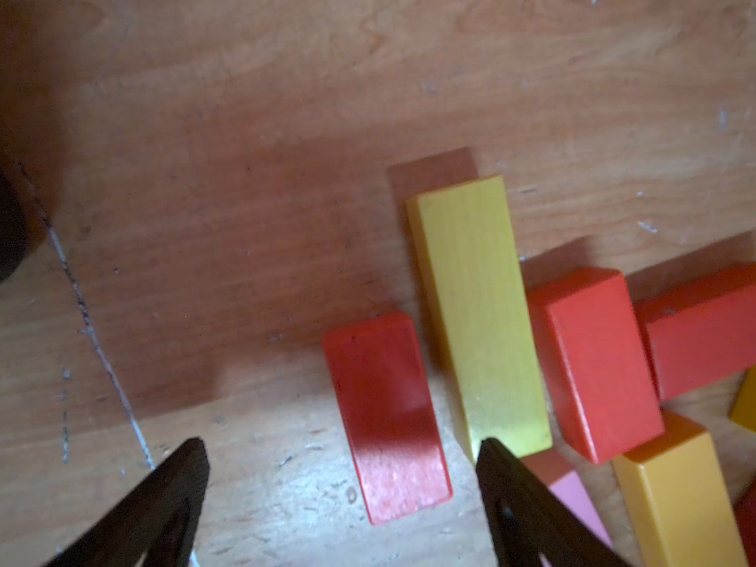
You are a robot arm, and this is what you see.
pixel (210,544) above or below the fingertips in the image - below
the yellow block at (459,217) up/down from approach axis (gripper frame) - up by 5.9 centimetres
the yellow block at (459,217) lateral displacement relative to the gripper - right by 3.6 centimetres
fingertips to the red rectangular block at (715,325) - right by 12.5 centimetres; up by 2.6 centimetres; forward by 2.5 centimetres
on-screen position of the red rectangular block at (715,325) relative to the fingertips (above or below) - above
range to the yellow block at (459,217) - 9.7 centimetres
